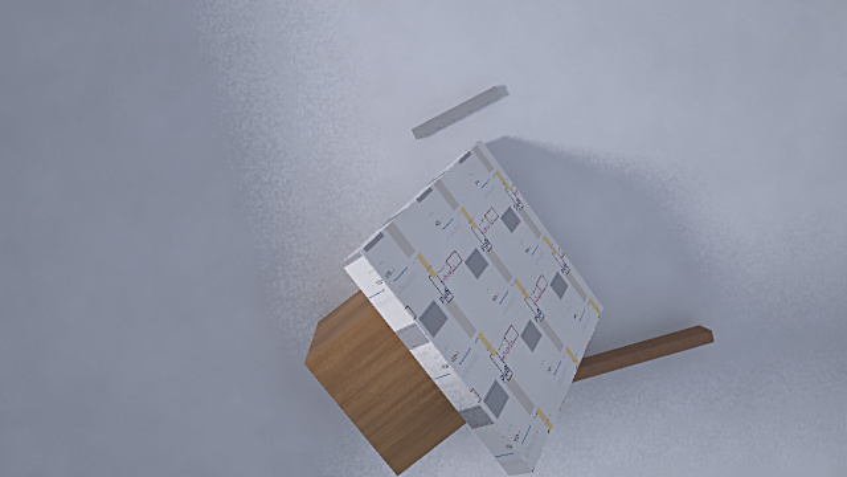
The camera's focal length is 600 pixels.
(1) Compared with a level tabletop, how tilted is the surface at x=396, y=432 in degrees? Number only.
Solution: 0
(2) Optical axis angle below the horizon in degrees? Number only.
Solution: 82
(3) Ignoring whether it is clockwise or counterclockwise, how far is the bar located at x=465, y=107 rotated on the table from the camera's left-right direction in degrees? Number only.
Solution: 27
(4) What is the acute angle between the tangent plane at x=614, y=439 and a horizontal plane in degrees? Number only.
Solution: 0
